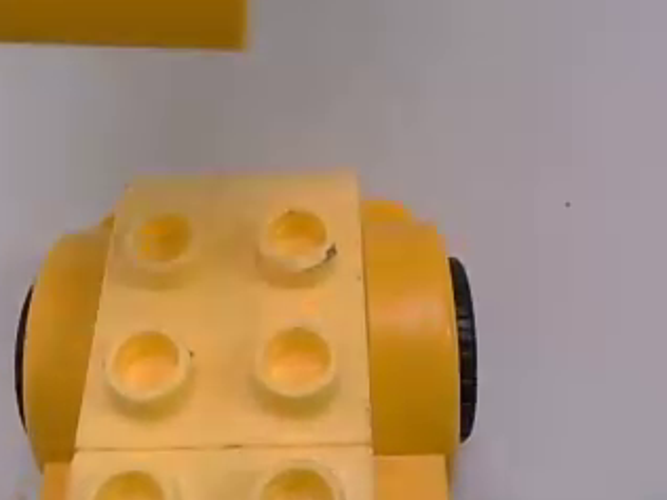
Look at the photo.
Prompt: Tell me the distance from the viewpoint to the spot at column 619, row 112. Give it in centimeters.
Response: 16.9 centimeters

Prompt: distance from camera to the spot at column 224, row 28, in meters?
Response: 0.070 meters

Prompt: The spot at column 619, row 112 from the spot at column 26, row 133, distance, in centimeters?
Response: 12.3 centimeters

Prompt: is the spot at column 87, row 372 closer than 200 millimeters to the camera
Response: Yes

